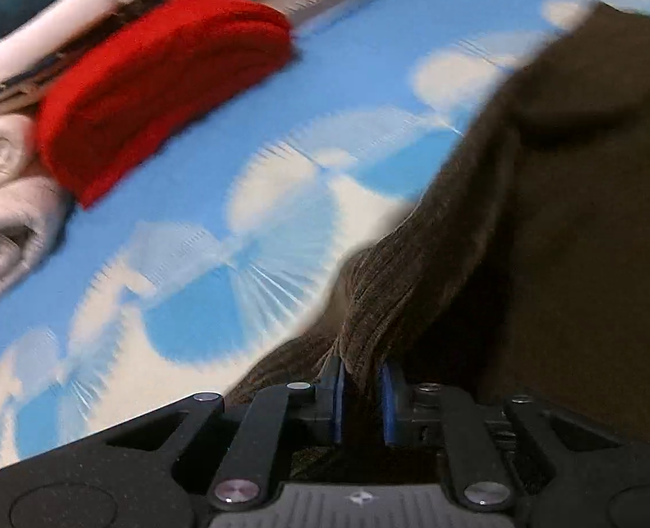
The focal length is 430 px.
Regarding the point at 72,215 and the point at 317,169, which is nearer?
the point at 317,169

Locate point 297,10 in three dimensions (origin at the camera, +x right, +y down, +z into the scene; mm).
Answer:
(-119, -905, 1336)

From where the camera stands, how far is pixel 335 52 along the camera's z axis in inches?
36.48

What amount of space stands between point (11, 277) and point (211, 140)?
61.9cm

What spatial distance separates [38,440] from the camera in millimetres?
510

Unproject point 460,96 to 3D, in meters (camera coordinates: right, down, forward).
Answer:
(0.207, -0.263, 0.608)

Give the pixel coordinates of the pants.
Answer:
(606, 203)

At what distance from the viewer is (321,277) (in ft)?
1.593

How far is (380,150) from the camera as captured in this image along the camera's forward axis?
0.596 metres

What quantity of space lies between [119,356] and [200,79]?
2.134ft

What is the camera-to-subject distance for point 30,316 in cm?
75.9

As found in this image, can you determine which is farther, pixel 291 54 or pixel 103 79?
pixel 291 54

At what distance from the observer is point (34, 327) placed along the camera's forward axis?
722 millimetres

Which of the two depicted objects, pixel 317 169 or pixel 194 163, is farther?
pixel 194 163

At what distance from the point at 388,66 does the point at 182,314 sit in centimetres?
59.3

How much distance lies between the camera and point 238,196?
67.2 cm

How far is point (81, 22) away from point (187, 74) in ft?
1.052

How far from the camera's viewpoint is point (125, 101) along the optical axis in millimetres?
825
